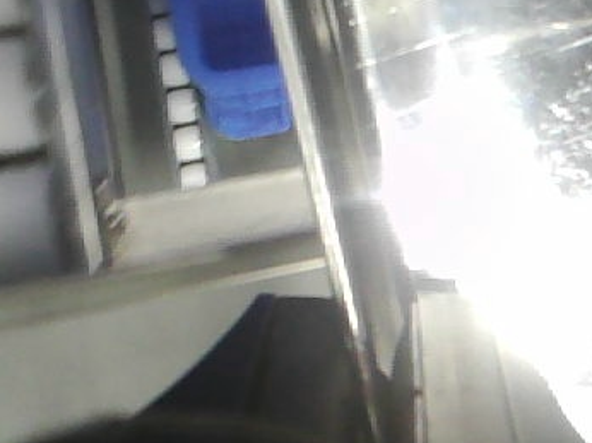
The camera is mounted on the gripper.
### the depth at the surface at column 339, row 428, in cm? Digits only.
9.4

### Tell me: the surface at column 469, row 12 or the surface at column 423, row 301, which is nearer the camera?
surface at column 423, row 301

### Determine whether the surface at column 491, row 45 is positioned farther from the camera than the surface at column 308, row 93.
Yes

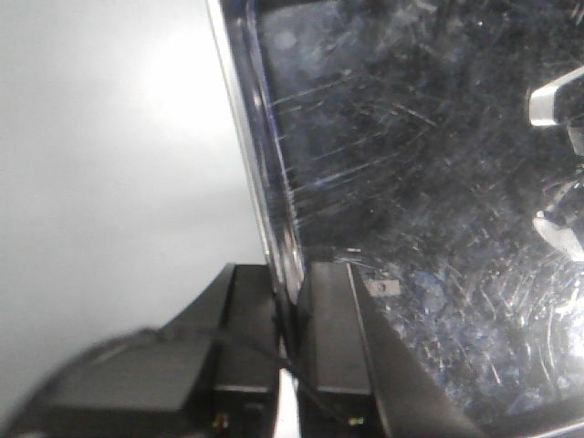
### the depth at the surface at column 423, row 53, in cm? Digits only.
16.7

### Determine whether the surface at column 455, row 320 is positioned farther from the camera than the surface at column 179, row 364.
Yes

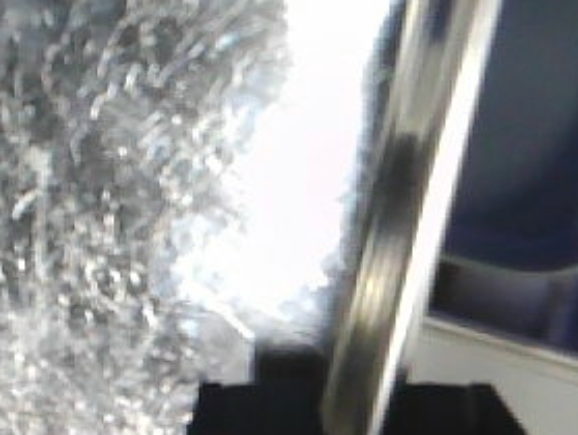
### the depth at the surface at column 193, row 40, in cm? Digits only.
14.2

